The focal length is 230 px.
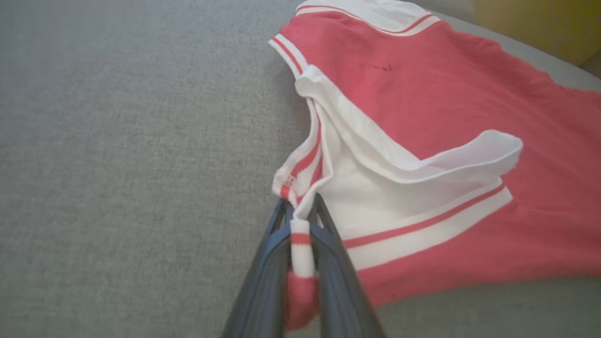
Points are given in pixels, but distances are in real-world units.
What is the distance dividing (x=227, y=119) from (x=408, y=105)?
0.149 meters

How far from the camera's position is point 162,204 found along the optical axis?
0.123 meters

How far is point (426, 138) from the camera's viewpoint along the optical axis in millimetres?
181

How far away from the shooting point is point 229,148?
143 mm

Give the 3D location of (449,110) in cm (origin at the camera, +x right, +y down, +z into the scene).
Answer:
(13.3, -6.1, 20.2)

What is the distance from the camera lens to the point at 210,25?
0.635 ft

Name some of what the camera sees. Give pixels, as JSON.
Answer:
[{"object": "cuff", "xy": [300, 244]}]

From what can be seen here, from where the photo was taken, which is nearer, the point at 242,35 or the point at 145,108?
the point at 145,108

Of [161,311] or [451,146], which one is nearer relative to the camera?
[161,311]

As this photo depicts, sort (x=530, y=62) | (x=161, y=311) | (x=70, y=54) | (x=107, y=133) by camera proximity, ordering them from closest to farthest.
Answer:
1. (x=161, y=311)
2. (x=107, y=133)
3. (x=70, y=54)
4. (x=530, y=62)

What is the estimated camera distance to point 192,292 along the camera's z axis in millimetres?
111

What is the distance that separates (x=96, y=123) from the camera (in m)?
0.134

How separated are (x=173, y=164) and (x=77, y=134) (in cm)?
6.0

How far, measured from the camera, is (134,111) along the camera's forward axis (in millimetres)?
142

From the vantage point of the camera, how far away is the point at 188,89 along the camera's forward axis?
0.157 m

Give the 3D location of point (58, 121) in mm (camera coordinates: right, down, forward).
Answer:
(-145, -34, 130)

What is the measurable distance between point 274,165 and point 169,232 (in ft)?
0.225

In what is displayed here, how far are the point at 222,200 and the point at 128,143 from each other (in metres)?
0.066
